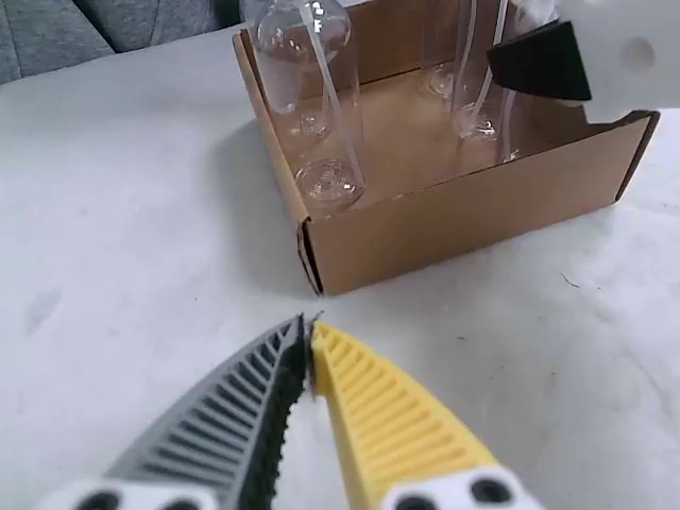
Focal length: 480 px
Input: Let me know the depth of point (618,224). Reply in plain English.
Output: Maybe 0.263 meters.
Input: Guess how far point (50,74) is from the lens. Reply in plain English.
Output: Around 0.446 meters.
Input: Report the point-to-point distance between point (618,224) and point (173,322). Reply in plain English.
Output: Roughly 0.247 meters in a straight line.
Input: What distance is point (192,287) from the camera at? Reply in plain English.
Output: That's 0.272 meters.
Input: Point (639,193): less than 0.64 meters from camera? Write 1 for yes and 0 for no.
Output: 1
